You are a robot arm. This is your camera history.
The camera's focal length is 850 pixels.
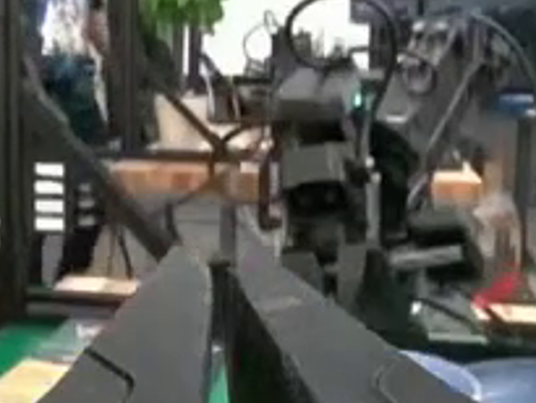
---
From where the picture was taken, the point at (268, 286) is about 0.093 metres away.
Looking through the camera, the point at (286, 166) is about 0.617 metres away.
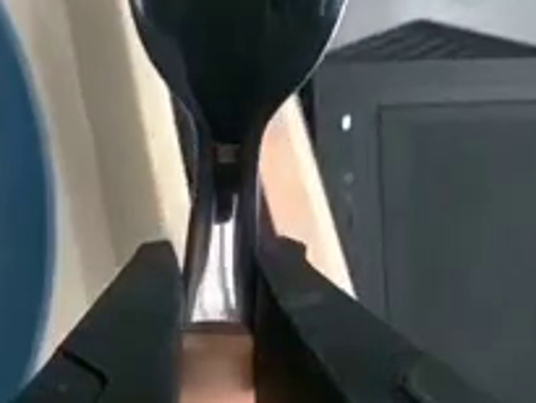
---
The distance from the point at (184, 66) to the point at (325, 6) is 0.019 metres.
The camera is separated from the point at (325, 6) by 0.107 metres.
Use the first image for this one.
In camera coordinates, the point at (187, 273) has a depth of 0.096 metres.
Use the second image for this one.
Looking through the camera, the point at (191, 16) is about 0.105 metres away.
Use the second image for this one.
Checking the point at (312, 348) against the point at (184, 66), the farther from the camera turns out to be the point at (184, 66).
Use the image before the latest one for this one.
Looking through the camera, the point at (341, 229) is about 0.625 metres away.
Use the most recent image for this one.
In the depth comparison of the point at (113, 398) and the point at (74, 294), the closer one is the point at (113, 398).
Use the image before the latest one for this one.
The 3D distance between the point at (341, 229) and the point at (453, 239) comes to 0.077 metres.
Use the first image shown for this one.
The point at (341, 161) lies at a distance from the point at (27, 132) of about 0.357 metres.
